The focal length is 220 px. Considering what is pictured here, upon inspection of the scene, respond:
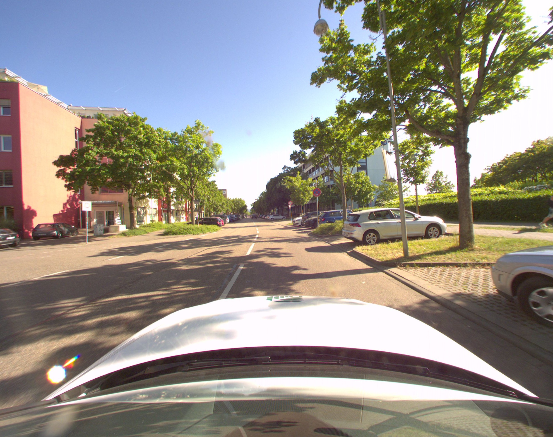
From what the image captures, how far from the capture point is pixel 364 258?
23.0ft

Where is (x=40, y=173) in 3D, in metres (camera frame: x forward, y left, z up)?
(23.46, 24.69, 4.65)

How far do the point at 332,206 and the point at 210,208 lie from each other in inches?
1298

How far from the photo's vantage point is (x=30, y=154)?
884 inches

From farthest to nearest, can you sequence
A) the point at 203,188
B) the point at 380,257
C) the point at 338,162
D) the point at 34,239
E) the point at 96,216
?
1. the point at 203,188
2. the point at 96,216
3. the point at 34,239
4. the point at 338,162
5. the point at 380,257

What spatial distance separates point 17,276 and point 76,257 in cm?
334

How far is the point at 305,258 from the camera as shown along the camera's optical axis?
24.2ft

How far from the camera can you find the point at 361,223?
8900mm

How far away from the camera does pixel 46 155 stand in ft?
79.4

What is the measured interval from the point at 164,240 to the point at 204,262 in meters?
10.1

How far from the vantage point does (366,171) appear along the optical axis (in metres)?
47.5

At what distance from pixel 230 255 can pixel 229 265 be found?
1.74m

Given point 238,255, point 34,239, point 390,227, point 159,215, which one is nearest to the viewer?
point 238,255

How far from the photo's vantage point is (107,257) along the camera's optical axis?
952 centimetres

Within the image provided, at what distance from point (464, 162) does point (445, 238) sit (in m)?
2.98

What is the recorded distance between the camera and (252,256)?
311 inches

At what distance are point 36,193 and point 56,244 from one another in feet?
38.7

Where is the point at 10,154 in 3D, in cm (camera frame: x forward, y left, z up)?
(2155, 2556, 609)

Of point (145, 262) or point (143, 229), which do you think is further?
point (143, 229)

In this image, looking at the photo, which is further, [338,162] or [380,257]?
[338,162]

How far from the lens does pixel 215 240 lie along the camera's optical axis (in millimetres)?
13997

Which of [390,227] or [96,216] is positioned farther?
[96,216]

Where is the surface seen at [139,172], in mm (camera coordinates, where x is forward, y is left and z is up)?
(18142, 11209, 3742)
